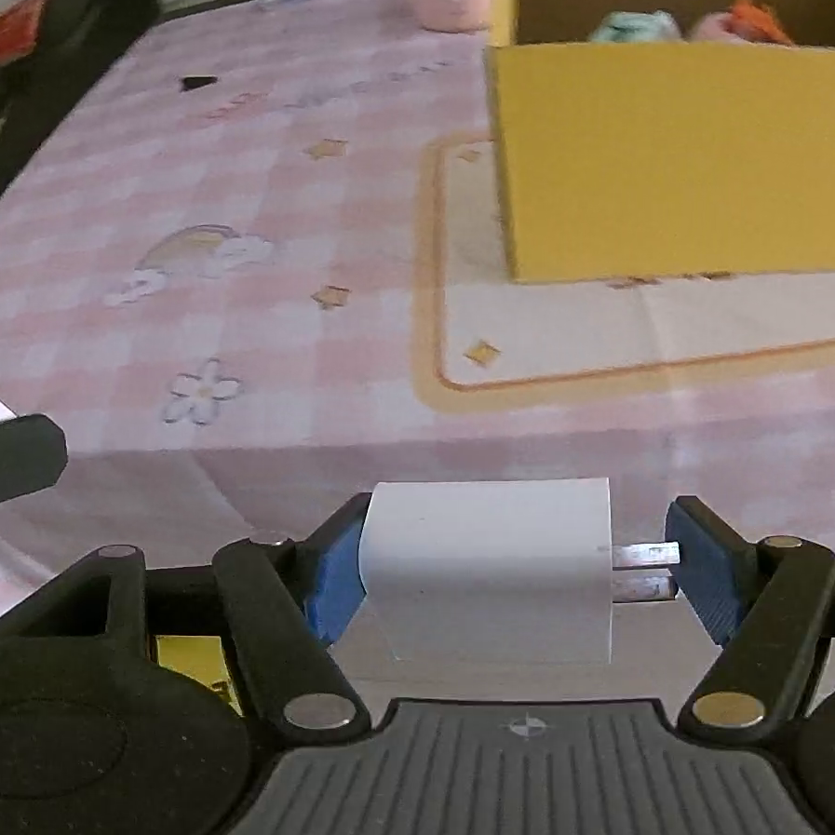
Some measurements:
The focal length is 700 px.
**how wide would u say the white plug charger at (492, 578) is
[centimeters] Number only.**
4.4

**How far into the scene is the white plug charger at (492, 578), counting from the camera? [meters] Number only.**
0.115

